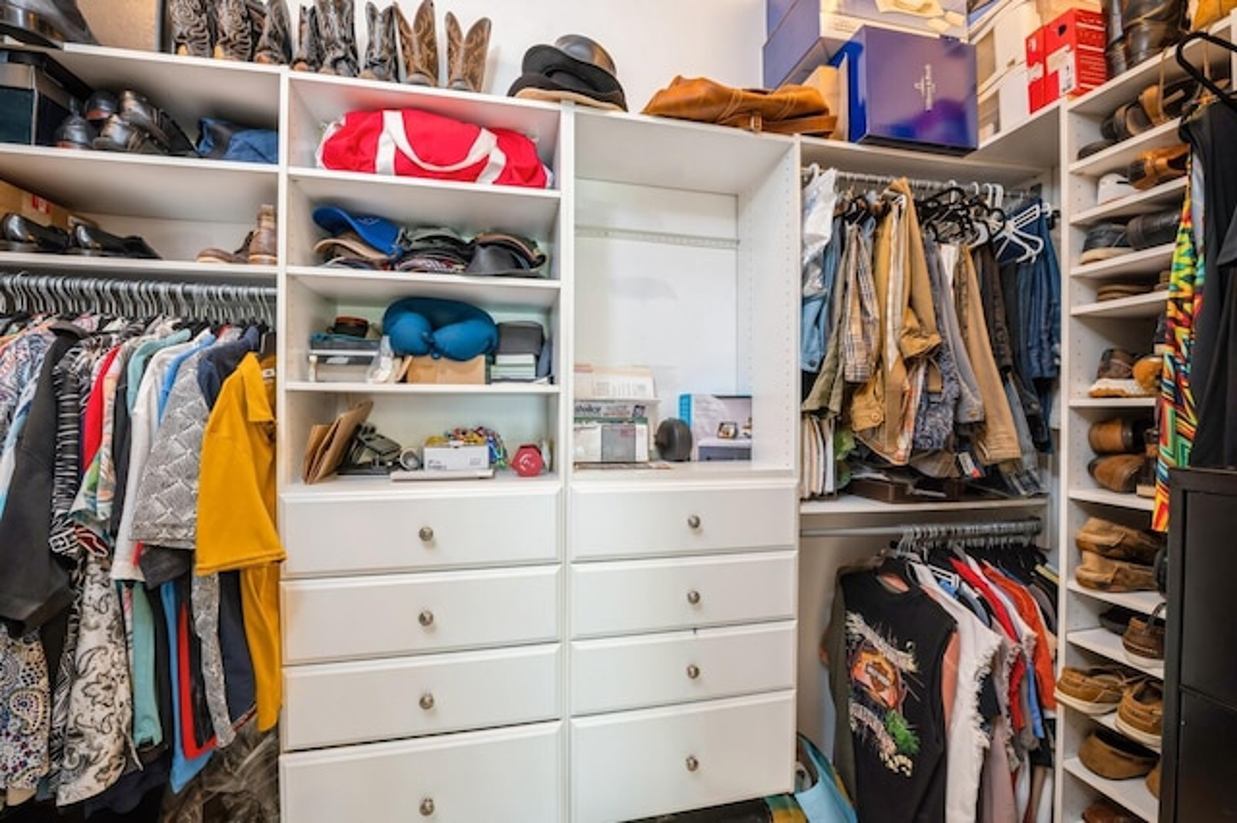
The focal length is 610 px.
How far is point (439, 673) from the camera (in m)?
1.29
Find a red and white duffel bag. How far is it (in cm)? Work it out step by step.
Pixel: (430, 149)
Endpoints: (323, 136), (544, 165)
Size in the image = √((544 − 323)² + (165 − 136)²) = 223 px
True size ≈ 49.7 cm
Depth = focal length × true size ÷ size in the image = 610 × 49.7 ÷ 223 = 136.0 cm
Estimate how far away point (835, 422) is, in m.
1.57
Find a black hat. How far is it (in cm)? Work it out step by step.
Pixel: (571, 74)
Endpoints: (522, 68), (617, 80)
Size in the image = √((617 − 522)² + (80 − 68)²) = 96 px
True size ≈ 22.2 cm
Depth = focal length × true size ÷ size in the image = 610 × 22.2 ÷ 96 = 141.1 cm
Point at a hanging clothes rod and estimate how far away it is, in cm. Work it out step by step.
Pixel: (934, 530)
Endpoints: (799, 532), (1042, 528)
Size in the image = √((1042 − 799)² + (532 − 528)²) = 243 px
True size ≈ 68.3 cm
Depth = focal length × true size ÷ size in the image = 610 × 68.3 ÷ 243 = 171.5 cm
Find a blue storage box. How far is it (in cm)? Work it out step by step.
Pixel: (911, 91)
Endpoints: (835, 55), (978, 122)
Size in the image = √((978 − 835)² + (122 − 55)²) = 158 px
True size ≈ 39.9 cm
Depth = focal length × true size ÷ size in the image = 610 × 39.9 ÷ 158 = 154.0 cm
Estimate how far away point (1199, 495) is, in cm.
90.0
